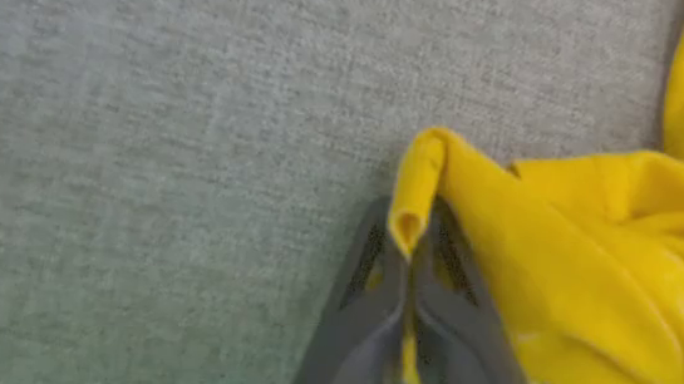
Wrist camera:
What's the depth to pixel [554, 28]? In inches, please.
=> It's 4.6 inches away.
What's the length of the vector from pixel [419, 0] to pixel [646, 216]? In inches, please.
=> Roughly 2.3 inches.
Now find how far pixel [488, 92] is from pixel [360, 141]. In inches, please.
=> 1.1 inches
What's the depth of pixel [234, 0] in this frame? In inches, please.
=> About 4.0 inches from the camera.
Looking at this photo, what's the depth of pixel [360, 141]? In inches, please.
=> I'd estimate 4.2 inches.
